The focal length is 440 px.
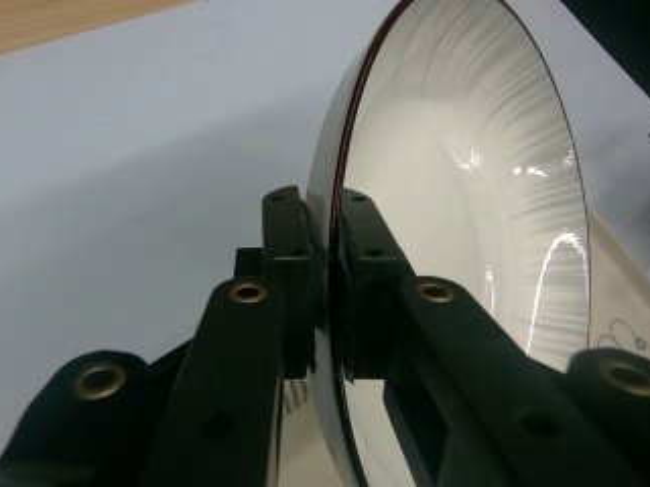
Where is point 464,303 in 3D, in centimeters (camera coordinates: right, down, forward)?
(2.3, 1.0, 7.6)

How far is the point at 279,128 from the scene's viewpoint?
0.326 meters

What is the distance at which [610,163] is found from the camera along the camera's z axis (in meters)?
0.461

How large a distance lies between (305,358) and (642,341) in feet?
1.320

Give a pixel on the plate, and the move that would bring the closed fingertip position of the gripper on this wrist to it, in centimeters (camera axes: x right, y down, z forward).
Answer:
[472, 191], offset (6.8, -1.7, 8.6)

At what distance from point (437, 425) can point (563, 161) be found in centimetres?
17.2

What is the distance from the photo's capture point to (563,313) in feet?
0.670

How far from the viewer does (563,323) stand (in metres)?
0.204

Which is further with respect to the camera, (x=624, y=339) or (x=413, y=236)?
(x=624, y=339)

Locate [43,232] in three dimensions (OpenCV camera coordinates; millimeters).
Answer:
(-161, -6, 236)

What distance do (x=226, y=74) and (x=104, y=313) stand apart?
0.643 ft

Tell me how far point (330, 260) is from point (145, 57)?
0.922ft

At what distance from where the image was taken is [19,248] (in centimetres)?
22.8

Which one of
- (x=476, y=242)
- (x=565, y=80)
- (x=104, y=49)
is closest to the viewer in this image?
(x=476, y=242)

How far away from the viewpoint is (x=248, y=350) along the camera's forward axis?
0.063m

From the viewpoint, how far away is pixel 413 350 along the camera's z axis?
7.2cm

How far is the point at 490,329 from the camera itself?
6.9 cm

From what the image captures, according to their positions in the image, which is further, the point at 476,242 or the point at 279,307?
the point at 476,242
